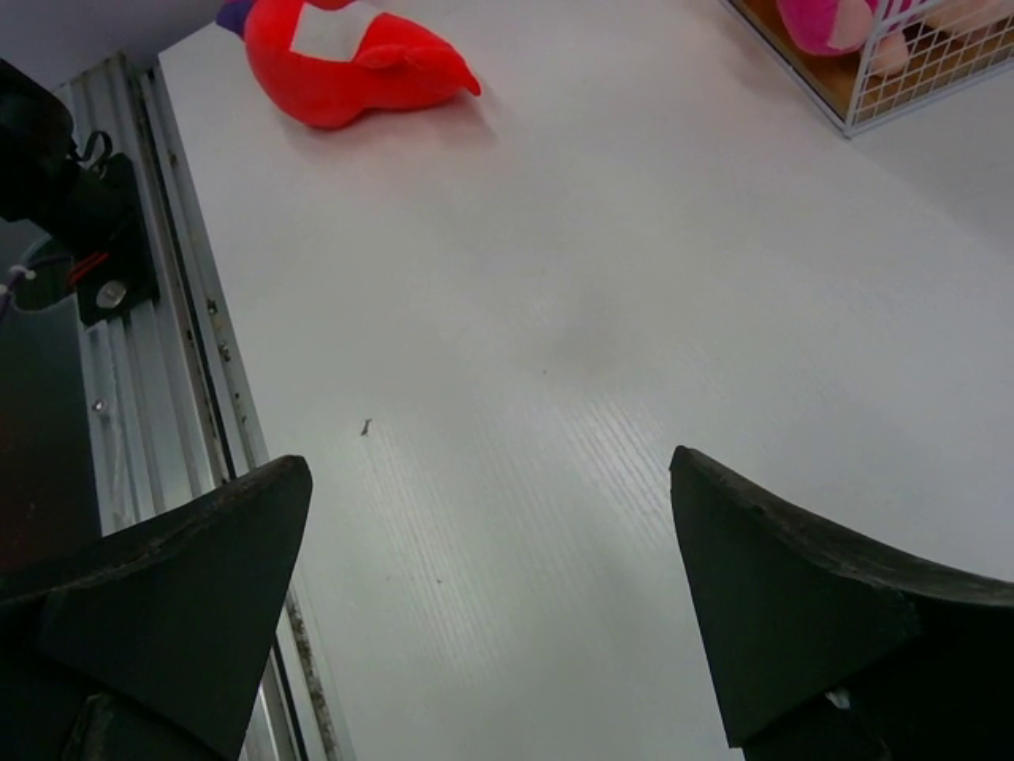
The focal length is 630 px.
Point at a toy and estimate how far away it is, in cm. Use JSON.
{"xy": [333, 59], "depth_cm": 48.4}
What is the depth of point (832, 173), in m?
0.406
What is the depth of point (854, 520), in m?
0.316
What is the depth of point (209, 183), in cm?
57.2
